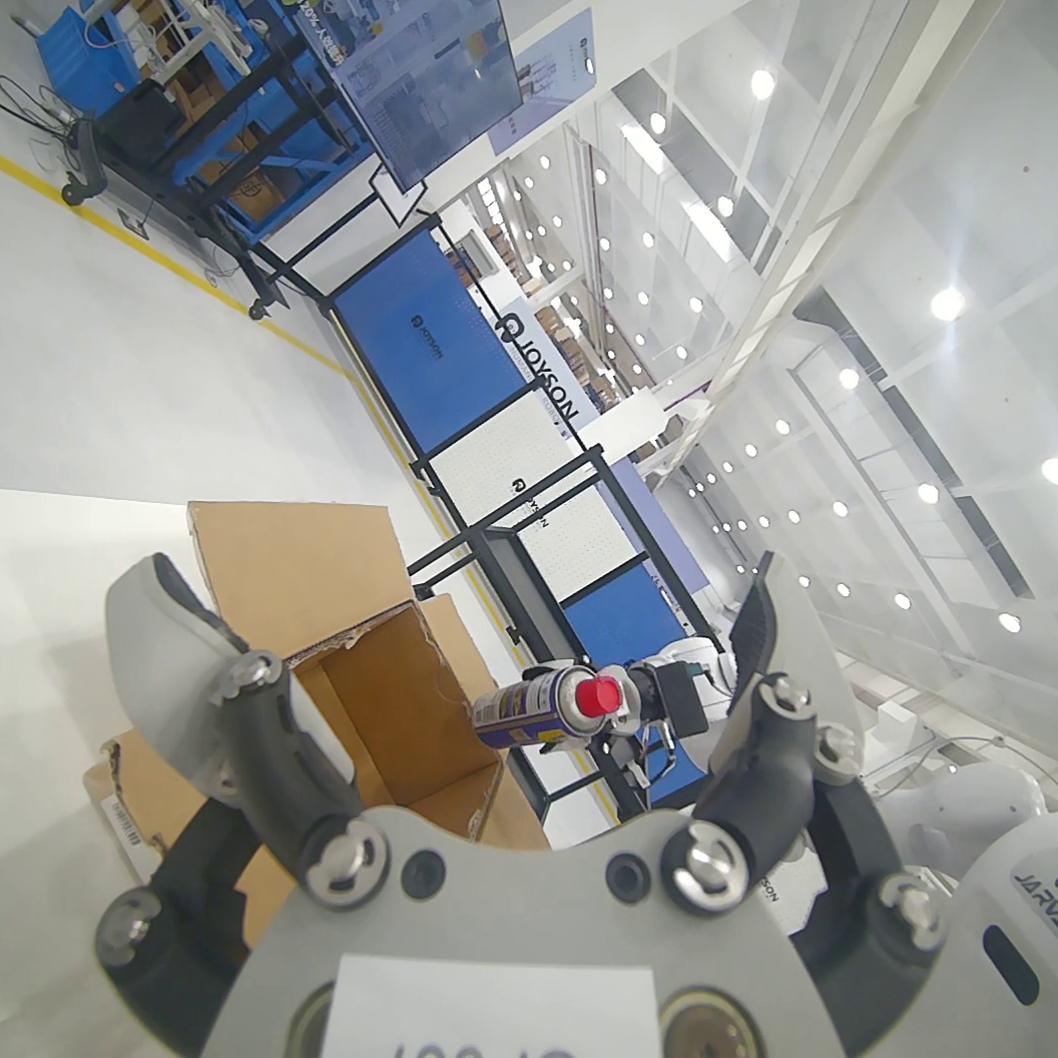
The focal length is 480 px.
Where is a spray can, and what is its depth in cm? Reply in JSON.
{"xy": [567, 703], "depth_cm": 42.7}
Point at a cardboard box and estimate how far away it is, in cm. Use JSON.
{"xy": [313, 582], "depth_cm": 39.6}
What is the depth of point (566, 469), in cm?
111.6
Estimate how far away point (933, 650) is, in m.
5.707
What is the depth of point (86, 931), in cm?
25.9
